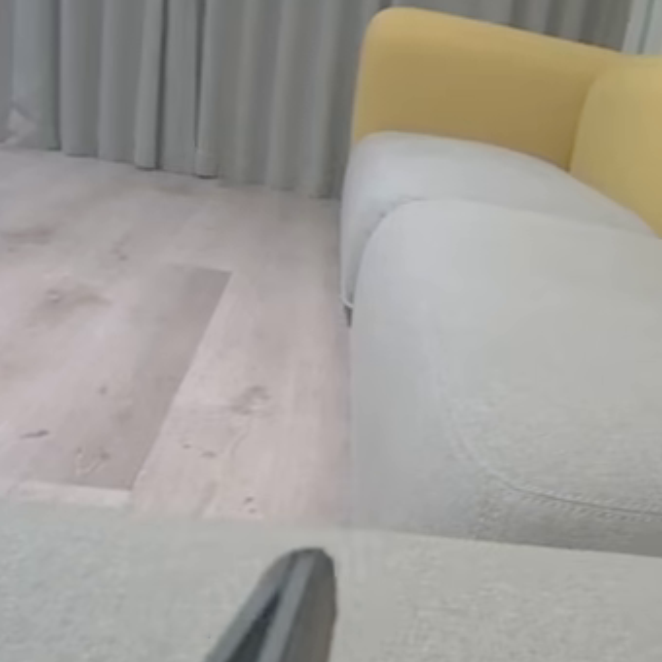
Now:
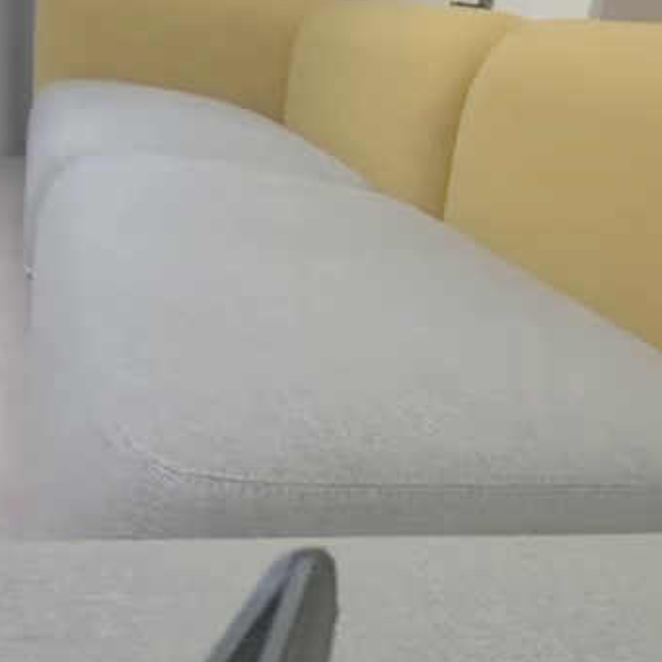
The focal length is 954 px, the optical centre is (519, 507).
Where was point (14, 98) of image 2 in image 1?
[332, 147]
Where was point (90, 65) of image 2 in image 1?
[404, 118]
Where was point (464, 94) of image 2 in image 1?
out of view
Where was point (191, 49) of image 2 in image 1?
[492, 103]
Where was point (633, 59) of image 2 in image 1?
out of view
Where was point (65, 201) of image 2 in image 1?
[392, 242]
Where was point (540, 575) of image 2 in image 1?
out of view
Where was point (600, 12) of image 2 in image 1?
out of view
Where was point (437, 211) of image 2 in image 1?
out of view
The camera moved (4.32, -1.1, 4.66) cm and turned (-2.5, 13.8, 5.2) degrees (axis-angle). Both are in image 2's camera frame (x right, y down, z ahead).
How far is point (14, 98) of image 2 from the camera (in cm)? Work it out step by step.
Same point in image 1: (332, 147)
Lens distortion: too large to triangulate
Depth ≈ 303.2 cm
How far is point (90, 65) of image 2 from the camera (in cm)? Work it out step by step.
Same point in image 1: (404, 118)
Lens distortion: too large to triangulate
Depth ≈ 239.2 cm
